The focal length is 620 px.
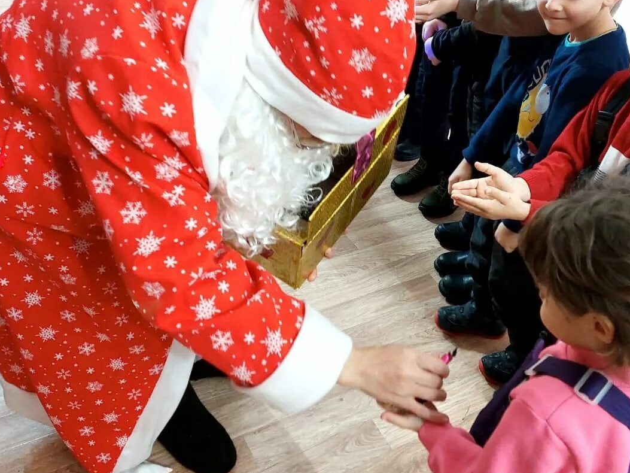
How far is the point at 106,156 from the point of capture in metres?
0.67

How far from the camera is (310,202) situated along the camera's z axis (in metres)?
1.10

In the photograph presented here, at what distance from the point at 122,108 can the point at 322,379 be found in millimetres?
416

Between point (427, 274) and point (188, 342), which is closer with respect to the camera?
point (188, 342)

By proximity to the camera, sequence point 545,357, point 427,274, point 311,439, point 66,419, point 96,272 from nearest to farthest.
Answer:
1. point 545,357
2. point 96,272
3. point 66,419
4. point 311,439
5. point 427,274

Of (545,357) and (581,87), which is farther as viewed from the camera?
(581,87)

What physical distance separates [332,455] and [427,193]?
1072 millimetres

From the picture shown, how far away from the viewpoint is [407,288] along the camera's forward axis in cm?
177

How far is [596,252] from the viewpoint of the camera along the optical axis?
0.64m

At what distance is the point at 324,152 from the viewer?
92 centimetres

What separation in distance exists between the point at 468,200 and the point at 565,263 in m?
0.38

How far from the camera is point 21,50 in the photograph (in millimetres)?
750

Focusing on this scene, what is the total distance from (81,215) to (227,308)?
255mm

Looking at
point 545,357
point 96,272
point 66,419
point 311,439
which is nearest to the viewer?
point 545,357

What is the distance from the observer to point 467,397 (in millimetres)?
1493

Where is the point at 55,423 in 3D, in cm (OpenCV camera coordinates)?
(-45, 33, 114)

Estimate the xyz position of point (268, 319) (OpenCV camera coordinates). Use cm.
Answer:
(-6, 10, 78)

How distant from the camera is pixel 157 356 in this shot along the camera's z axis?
1.06 m

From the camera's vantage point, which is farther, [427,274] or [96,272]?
[427,274]

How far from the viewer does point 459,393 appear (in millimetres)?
1500

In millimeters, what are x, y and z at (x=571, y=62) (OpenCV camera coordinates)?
(499, -338, 1173)

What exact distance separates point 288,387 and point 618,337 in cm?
40

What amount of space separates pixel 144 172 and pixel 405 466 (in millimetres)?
943
